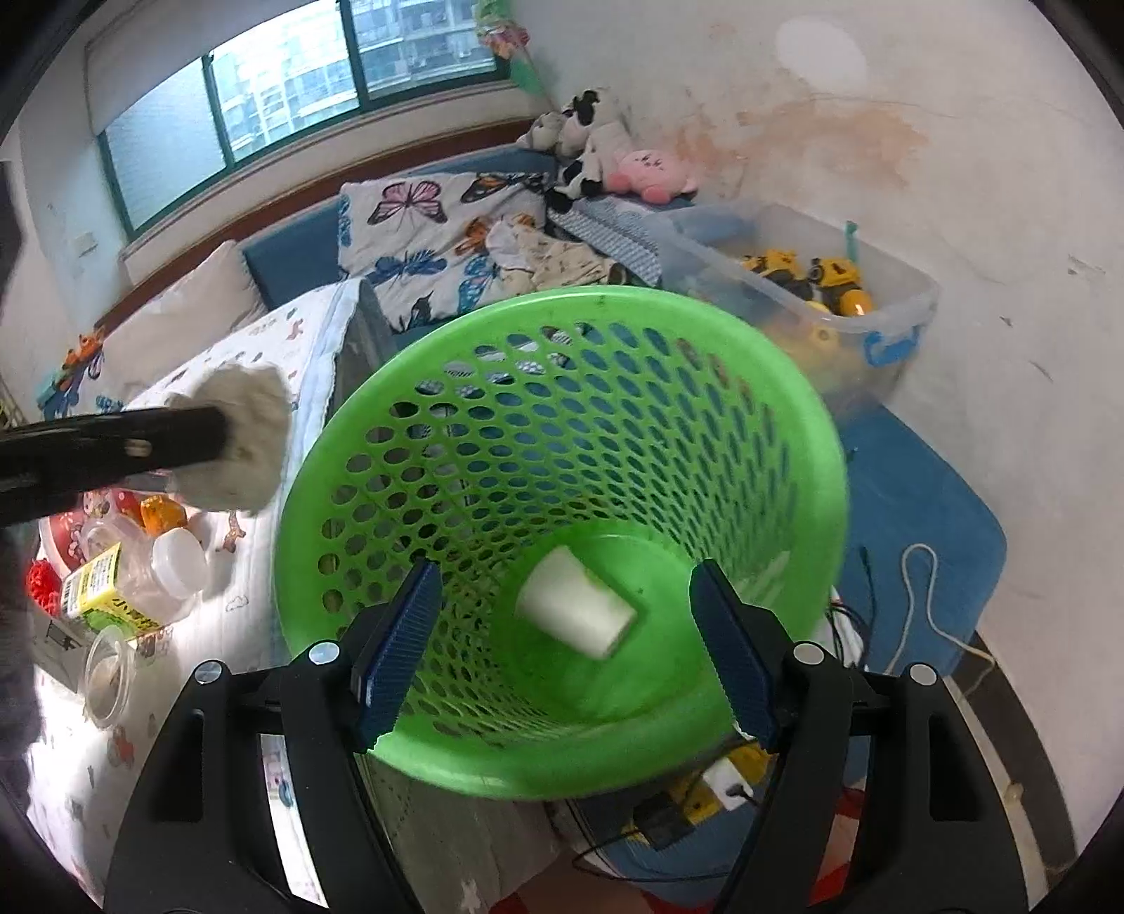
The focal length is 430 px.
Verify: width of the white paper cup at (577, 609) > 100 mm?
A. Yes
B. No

B.

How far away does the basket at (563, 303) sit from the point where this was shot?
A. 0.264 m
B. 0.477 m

A.

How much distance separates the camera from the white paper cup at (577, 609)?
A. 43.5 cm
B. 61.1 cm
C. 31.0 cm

C.

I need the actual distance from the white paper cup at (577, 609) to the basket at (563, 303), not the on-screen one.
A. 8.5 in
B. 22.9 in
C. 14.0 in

A.

